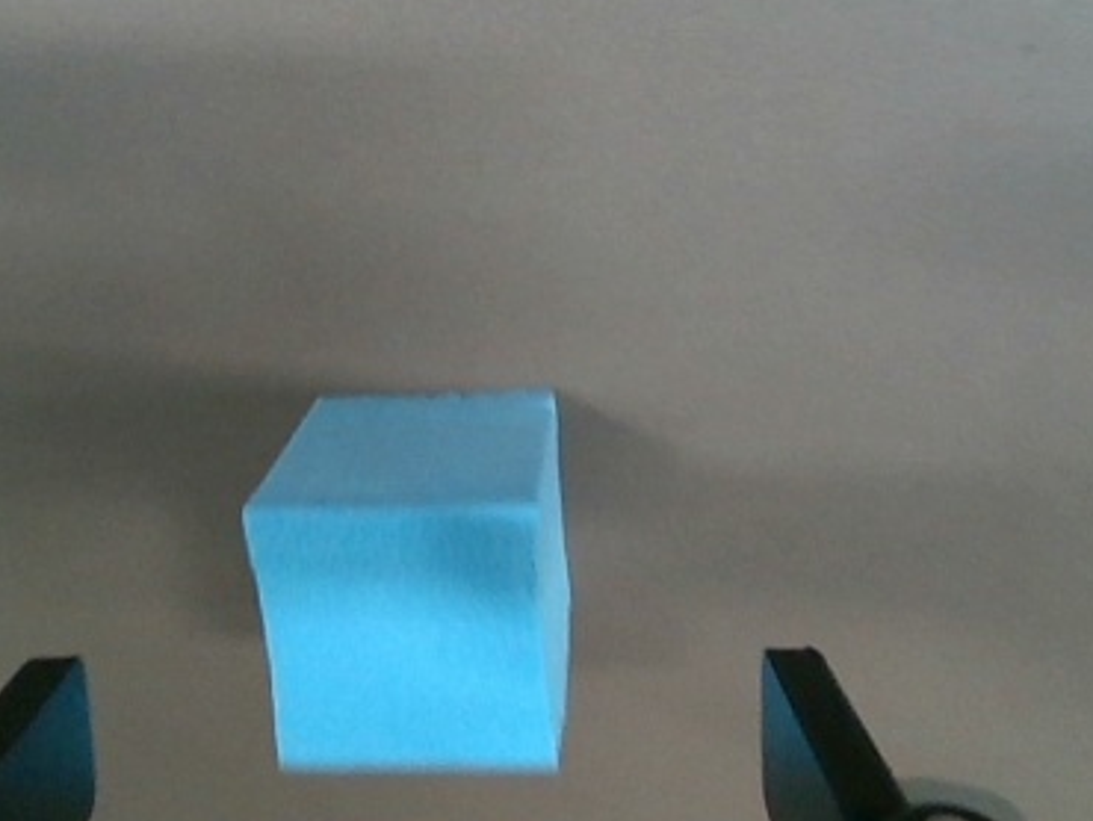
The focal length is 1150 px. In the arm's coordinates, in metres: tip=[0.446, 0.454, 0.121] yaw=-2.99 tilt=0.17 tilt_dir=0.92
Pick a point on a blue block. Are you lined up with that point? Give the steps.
Blue block: at (409, 553)
Where the gripper would land: (475, 522)
Gap right in the picture ~ -0.013 m
Gap up in the picture ~ -0.006 m
Picture right, in the arm's axes = (cos(yaw), sin(yaw)) = (cos(-2.99), sin(-2.99)) = (-0.989, -0.151)
Picture up, in the arm's axes = (-sin(yaw), cos(yaw)) = (0.151, -0.989)
Move = gap right * picture right + gap up * picture up = -0.013 * (-0.989, -0.151) + (-0.006) * (0.151, -0.989) = (0.012, 0.008) m
New position = tip + move = (0.446, 0.454) + (0.012, 0.008) = (0.458, 0.462) m
Distance to move = sqrt(0.012**2 + 0.008**2) = 0.014 m
Lined up (within 0.02 m)? 0.014 < 0.02, so yes
